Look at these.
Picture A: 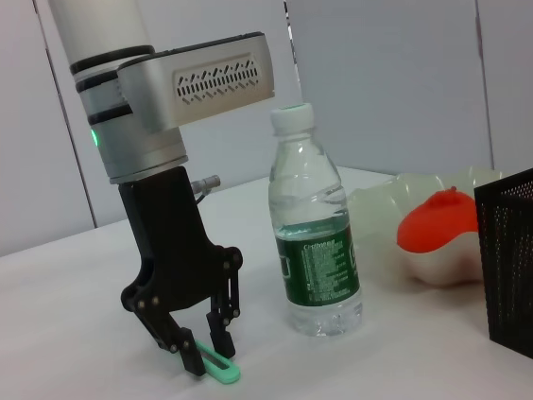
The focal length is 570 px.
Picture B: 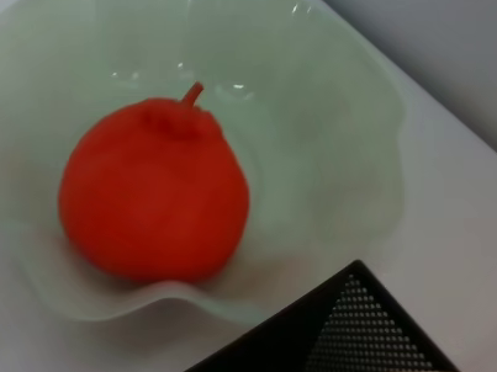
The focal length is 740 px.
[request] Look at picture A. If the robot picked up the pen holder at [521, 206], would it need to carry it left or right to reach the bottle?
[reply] left
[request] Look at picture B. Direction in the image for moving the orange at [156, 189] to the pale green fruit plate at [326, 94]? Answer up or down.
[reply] up
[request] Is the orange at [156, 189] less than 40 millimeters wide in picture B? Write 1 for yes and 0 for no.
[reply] 0
